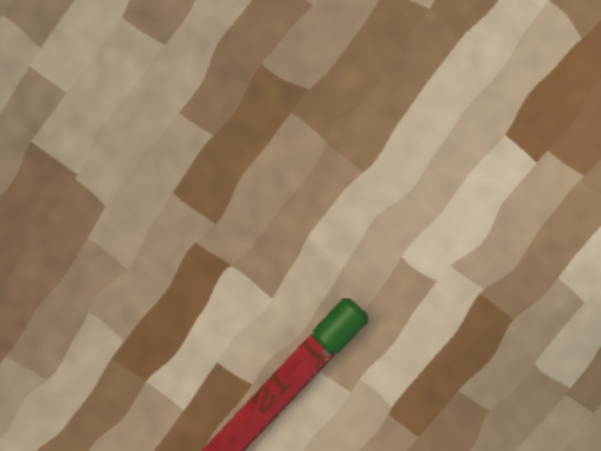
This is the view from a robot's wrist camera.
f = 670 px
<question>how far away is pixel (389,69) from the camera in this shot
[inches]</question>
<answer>Pixel (389,69) sits about 5.8 inches away.</answer>
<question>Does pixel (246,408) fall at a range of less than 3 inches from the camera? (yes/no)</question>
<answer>no</answer>
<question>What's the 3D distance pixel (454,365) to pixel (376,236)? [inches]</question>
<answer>About 1.4 inches apart.</answer>
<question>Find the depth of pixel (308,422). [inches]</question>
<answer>6.2 inches, roughly.</answer>
